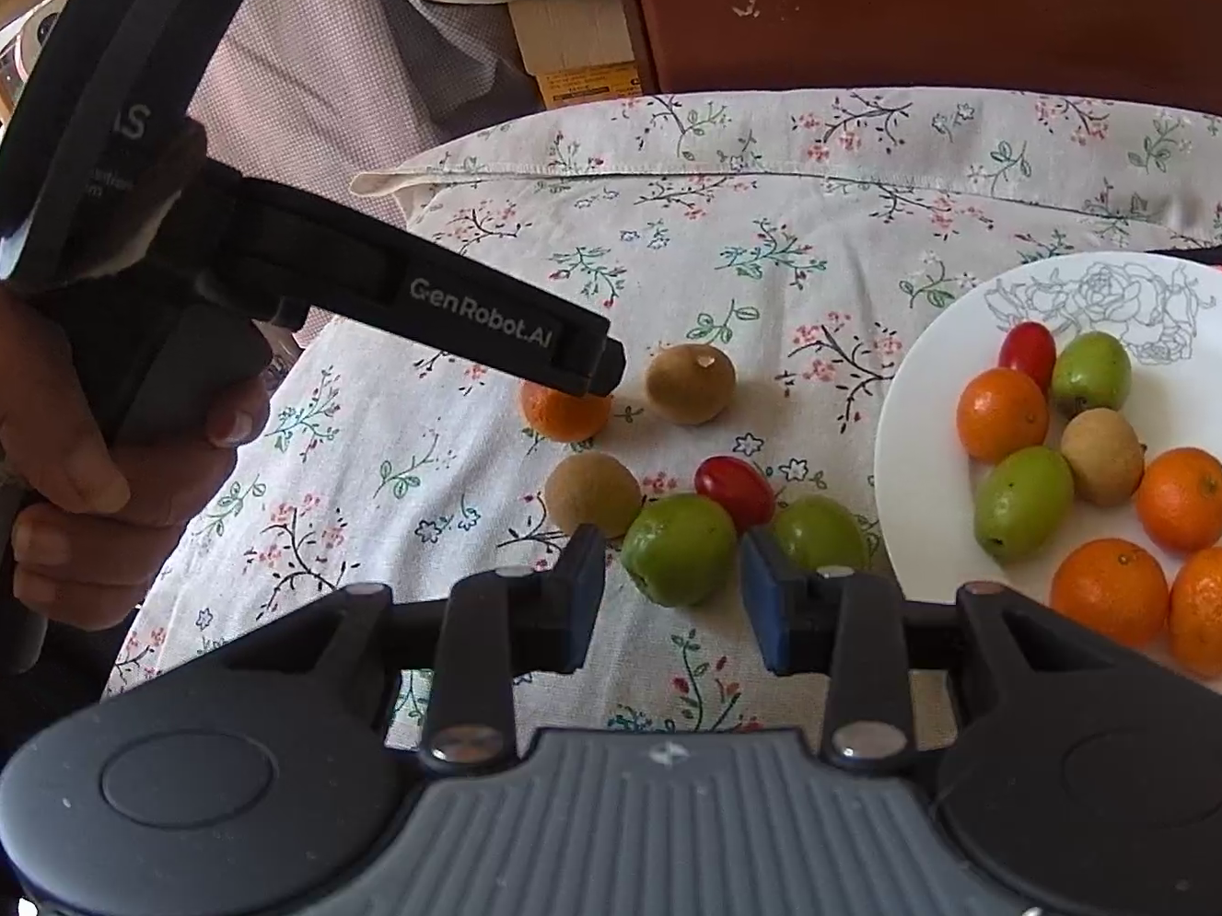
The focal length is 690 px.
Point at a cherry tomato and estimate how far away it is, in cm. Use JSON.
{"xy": [724, 478], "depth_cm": 20.2}
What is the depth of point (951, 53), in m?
0.31
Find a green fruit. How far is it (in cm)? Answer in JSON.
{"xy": [678, 549], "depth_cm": 17.9}
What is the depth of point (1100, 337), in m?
0.19
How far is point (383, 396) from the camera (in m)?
0.28
